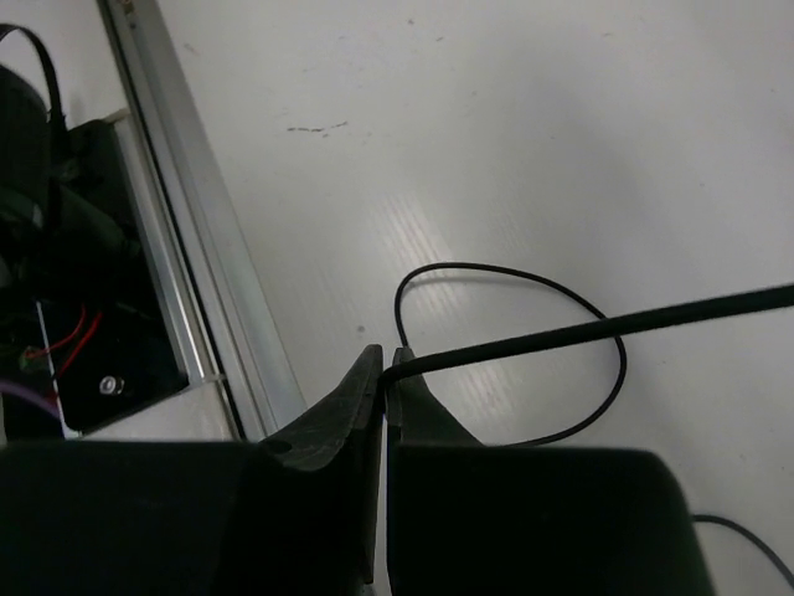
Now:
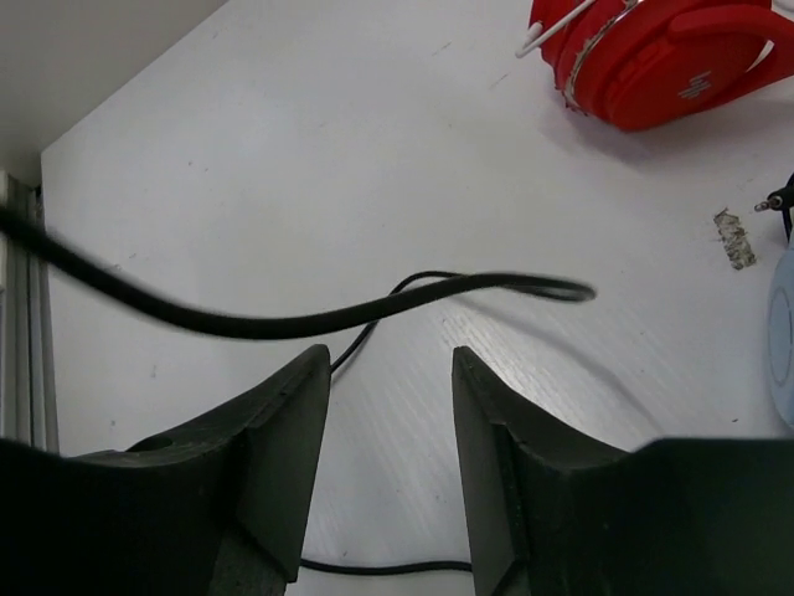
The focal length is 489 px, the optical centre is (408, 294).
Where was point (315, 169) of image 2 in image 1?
[605, 90]
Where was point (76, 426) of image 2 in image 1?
[305, 323]
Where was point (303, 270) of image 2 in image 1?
[606, 208]
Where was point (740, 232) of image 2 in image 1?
out of view
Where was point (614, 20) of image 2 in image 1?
out of view
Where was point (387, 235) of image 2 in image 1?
[708, 196]
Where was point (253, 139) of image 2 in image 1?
[507, 21]
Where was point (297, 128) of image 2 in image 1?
[570, 27]
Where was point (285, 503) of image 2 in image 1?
on the gripper
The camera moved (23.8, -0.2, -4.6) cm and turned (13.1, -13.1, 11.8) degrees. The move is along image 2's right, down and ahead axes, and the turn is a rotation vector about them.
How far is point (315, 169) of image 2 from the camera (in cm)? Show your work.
Same point in image 1: (605, 90)
Lens distortion: small
Without the rotation = (605, 90) rotated by (-13.1, 13.1, -11.8) degrees = (689, 148)
Shift in x = 689 - 315 = 374 px
Pixels from centre = 689 - 408 = 281 px
Depth = (focal length * move right - pixels from centre * move ahead) / shift = (489 * 23.8 - 281 * (-4.6)) / 374 = (11638.2 - (-1292.6)) / 374 = 12930.8 / 374 = 34.6 cm
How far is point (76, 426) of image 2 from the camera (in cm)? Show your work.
Same point in image 1: (305, 323)
Lens distortion: small
Without the rotation = (305, 323) rotated by (-13.1, 13.1, -11.8) degrees = (436, 446)
Shift in x = 436 - 76 = 360 px
Pixels from centre = 436 - 408 = 28 px
Depth = (focal length * move right - pixels from centre * move ahead) / shift = (489 * 23.8 - 28 * (-4.6)) / 360 = (11638.2 - (-128.8)) / 360 = 11767 / 360 = 32.7 cm
